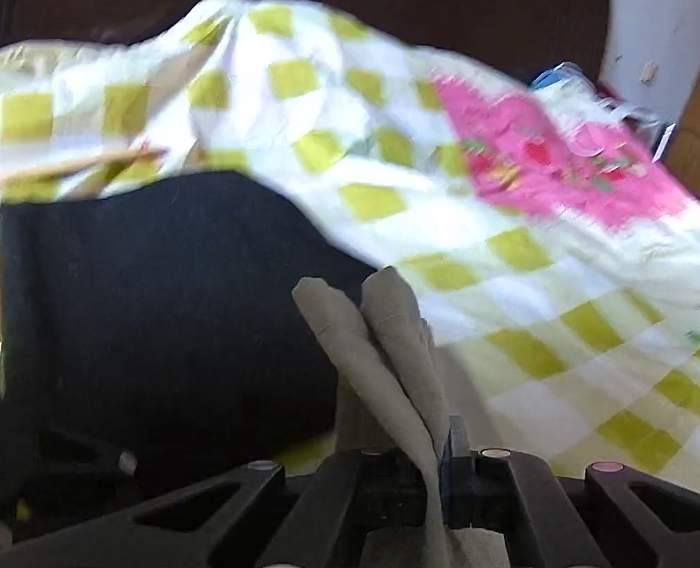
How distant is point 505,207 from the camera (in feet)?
2.18

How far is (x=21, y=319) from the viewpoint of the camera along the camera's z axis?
211 mm

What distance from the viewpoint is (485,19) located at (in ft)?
3.36

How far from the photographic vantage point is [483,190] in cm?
68.8

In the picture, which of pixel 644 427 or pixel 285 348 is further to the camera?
pixel 644 427

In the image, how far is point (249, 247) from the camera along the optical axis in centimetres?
30.4

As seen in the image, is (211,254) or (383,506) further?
(211,254)

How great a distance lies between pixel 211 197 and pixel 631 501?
0.32 metres

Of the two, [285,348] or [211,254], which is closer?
[285,348]

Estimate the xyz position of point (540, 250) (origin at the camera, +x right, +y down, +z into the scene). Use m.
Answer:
(0.196, -0.036, 0.510)

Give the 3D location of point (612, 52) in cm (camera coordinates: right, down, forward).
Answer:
(84.7, -79.8, 145.1)

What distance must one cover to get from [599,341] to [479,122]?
45.3cm

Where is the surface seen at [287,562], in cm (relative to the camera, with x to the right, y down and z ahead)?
(-0.9, 3.5, 5.9)

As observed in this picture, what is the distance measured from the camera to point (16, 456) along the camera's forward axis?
0.11 m

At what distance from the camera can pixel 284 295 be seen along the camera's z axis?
0.28m

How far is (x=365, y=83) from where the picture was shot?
25.12 inches

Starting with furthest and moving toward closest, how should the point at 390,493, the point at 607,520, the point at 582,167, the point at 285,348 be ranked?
the point at 582,167 > the point at 285,348 > the point at 390,493 > the point at 607,520

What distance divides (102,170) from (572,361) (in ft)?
1.48

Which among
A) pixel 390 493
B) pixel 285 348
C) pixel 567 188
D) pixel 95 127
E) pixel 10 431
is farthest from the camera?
pixel 567 188

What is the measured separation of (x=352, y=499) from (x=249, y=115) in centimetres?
53.9

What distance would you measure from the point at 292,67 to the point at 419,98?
0.20 meters

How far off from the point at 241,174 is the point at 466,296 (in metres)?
0.20

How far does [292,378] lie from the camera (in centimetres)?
24.9
